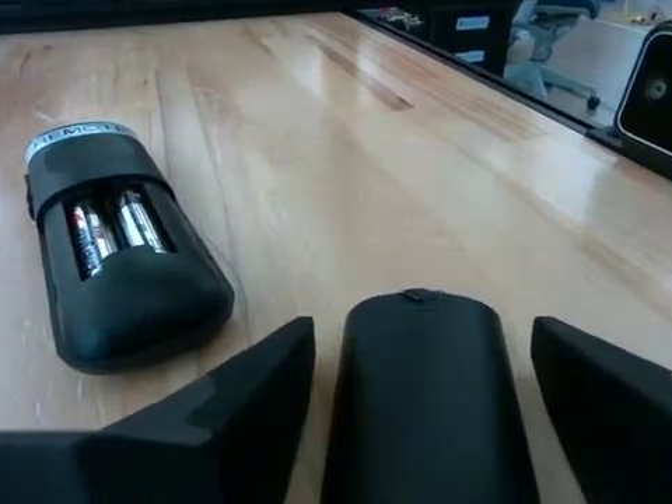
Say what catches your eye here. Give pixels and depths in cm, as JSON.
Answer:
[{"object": "black oblong battery cover", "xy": [420, 385], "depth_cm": 8.6}]

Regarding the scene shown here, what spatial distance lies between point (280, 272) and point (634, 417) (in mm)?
105

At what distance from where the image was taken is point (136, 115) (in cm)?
26.9

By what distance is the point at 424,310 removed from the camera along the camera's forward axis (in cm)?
10.2

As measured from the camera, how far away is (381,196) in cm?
18.5

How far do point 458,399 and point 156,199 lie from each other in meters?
0.113

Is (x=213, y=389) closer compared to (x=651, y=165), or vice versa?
(x=213, y=389)

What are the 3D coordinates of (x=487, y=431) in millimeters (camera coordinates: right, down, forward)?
(27, 32, 77)

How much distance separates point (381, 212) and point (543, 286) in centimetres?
6.6

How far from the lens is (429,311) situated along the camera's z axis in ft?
0.333

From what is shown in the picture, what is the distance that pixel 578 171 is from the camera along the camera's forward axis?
197mm

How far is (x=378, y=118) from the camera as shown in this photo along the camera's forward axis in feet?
0.842

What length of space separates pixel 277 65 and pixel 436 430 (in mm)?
322

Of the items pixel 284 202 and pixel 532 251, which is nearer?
pixel 532 251

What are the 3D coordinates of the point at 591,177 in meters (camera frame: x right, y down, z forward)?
(0.115, -0.034, 0.192)

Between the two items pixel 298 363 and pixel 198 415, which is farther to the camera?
pixel 298 363

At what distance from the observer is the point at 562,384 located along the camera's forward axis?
8.7cm

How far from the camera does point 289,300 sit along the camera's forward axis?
5.36 inches
